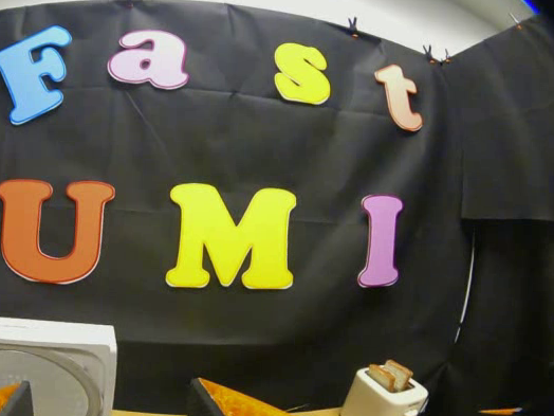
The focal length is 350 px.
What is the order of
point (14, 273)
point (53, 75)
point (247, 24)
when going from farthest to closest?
1. point (247, 24)
2. point (53, 75)
3. point (14, 273)

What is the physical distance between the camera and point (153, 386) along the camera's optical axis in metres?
0.703

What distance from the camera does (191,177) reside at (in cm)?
83.4

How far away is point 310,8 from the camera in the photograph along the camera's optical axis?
3.581 feet

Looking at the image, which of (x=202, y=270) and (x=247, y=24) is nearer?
(x=202, y=270)

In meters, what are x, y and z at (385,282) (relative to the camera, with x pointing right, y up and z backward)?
(0.329, -0.218, -0.923)

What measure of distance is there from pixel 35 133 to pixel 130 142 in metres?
0.260

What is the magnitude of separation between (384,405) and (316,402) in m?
0.334

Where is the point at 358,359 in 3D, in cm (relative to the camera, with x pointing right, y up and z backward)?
(27.5, -45.0, -85.8)

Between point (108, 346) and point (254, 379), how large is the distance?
2.149ft

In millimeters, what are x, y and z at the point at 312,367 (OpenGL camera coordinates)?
(137, -471, -836)

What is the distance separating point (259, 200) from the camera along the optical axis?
2.913 feet

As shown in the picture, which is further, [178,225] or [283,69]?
[283,69]

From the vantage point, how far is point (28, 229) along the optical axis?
650 millimetres

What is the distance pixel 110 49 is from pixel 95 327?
0.868m

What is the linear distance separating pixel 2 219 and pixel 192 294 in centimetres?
54.0

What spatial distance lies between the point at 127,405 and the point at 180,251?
1.600 feet

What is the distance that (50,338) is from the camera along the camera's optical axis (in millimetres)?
235

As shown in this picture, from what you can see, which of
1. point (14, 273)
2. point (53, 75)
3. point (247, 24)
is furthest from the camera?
point (247, 24)

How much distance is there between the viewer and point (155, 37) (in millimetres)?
826

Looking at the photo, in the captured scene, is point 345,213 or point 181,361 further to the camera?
point 345,213

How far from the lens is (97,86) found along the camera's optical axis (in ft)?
2.501

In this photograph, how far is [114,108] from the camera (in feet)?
2.549
